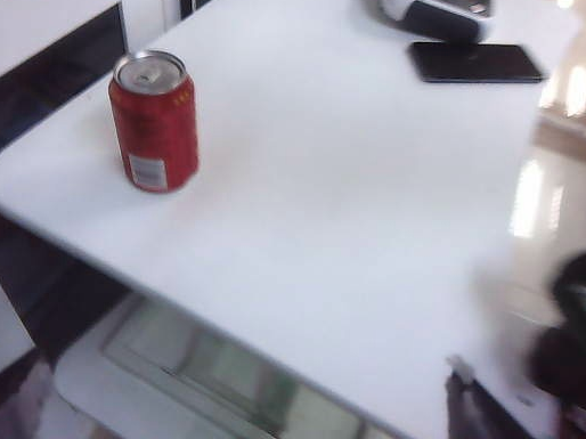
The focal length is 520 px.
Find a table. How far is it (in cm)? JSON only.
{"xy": [353, 200], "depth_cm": 47.5}
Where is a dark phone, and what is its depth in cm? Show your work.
Position in the image: (475, 62)
Edges: (413, 62), (535, 63)
Span in pixels = √((535 - 413)² + (63 - 62)²) = 122 px
True span ≈ 15.5 cm
Depth = focal length · true span / span in pixels = 520 · 15.5 / 122 = 66.1 cm
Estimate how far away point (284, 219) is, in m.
0.452
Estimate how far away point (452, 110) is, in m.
0.582
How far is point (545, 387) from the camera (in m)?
0.393
